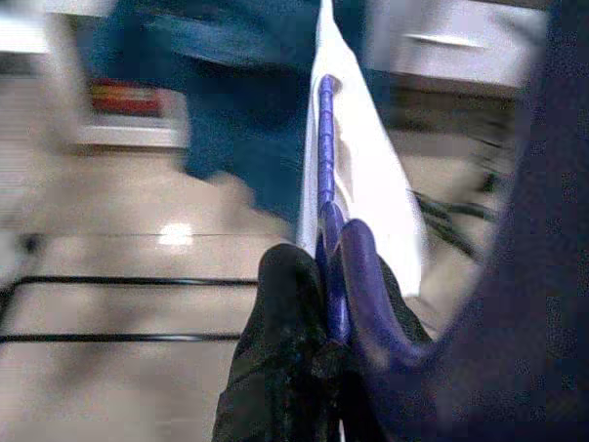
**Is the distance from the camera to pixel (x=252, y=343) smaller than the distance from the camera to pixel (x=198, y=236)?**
Yes.

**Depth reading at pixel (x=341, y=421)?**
About 6.4 cm.

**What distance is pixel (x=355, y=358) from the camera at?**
About 6.6 cm.

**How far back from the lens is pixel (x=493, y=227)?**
About 5.8 cm.

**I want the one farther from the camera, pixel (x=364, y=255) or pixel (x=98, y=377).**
Pixel (x=98, y=377).

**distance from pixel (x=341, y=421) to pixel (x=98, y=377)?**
About 90.5 cm.

